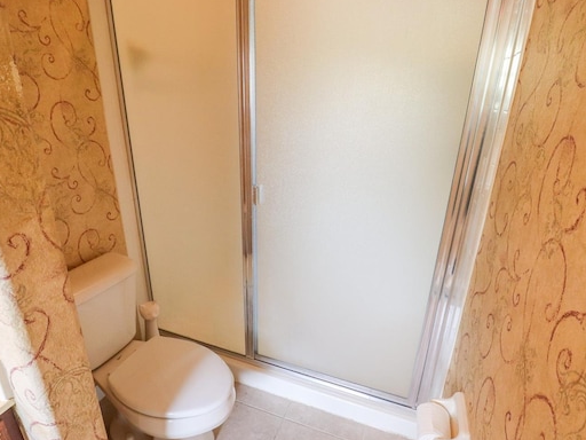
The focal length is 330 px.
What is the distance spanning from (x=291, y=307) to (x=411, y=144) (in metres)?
0.88

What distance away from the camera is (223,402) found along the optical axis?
3.94 ft

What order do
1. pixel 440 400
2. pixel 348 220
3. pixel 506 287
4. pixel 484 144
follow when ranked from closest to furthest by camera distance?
pixel 506 287
pixel 440 400
pixel 484 144
pixel 348 220

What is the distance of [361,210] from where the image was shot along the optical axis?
1.35m

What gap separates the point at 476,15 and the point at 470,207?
0.59 m

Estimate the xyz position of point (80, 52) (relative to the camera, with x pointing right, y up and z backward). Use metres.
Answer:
(-0.85, 0.67, -1.28)

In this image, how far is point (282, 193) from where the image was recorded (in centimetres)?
143

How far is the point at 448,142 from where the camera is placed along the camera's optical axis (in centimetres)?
120

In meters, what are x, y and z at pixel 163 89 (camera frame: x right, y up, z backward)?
(-0.57, 0.57, -1.44)

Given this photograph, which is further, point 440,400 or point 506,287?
point 440,400

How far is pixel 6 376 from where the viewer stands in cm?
68

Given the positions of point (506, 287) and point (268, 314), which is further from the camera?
point (268, 314)

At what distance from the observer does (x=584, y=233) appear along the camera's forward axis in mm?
385

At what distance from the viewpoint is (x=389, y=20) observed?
3.71 ft

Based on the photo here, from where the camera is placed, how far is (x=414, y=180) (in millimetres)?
1264

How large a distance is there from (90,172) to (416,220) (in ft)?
4.44

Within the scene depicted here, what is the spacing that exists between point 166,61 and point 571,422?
5.22 feet

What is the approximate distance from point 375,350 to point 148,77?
5.17ft

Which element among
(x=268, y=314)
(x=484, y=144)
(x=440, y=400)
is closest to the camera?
(x=440, y=400)

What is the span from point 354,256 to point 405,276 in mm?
214

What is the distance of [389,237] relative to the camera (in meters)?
1.35

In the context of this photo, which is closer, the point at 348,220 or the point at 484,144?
the point at 484,144

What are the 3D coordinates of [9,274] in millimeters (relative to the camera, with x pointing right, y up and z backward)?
(-513, -98, -562)
